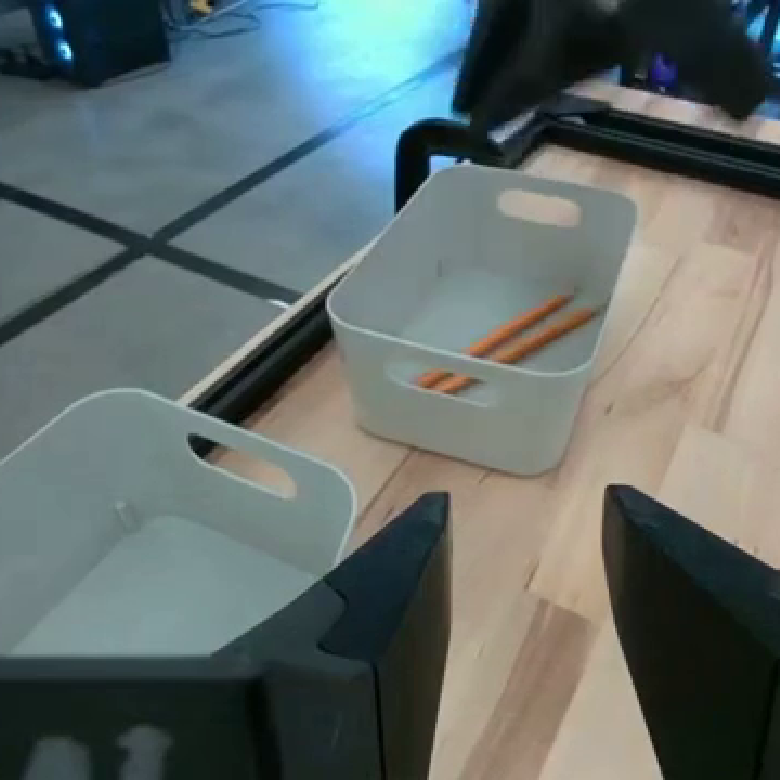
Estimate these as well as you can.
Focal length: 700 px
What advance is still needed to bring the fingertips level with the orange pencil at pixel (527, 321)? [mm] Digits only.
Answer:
360
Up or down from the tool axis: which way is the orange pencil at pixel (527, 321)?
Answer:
down
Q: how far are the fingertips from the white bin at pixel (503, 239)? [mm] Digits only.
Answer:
398
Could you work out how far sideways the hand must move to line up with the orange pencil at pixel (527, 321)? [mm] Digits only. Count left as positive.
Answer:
-34
